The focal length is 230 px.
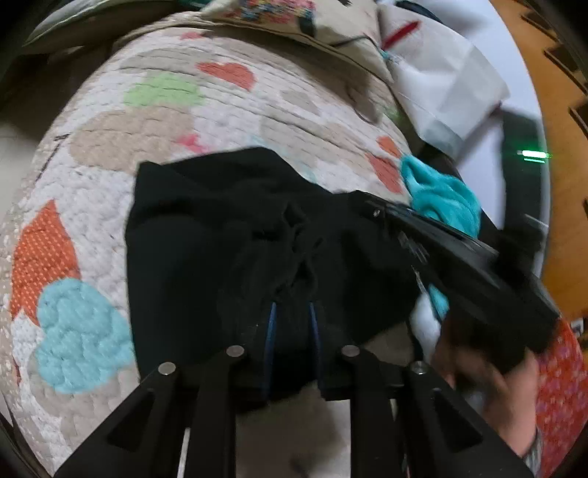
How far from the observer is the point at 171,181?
5.94 inches

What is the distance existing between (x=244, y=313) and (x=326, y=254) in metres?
0.09

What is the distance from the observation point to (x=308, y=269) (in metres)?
0.19

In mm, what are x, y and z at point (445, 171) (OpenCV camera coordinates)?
(403, -203, 477)

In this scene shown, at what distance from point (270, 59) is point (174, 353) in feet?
1.43

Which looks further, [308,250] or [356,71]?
[356,71]

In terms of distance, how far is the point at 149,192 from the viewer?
0.14 m

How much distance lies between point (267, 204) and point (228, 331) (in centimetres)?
10.4

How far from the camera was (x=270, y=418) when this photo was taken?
144 mm

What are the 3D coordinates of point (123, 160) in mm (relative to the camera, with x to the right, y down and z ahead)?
(-145, -74, 142)

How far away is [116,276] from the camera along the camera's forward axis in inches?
4.77

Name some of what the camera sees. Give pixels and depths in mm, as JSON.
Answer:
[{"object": "teal cloth", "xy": [441, 199], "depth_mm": 317}]

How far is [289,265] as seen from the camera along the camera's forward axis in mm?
183

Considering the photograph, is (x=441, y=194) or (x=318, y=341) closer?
(x=318, y=341)

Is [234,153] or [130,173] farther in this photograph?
[234,153]

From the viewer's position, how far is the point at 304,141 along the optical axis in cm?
28.7

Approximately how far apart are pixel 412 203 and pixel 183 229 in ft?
1.25

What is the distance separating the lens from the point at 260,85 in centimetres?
27.5
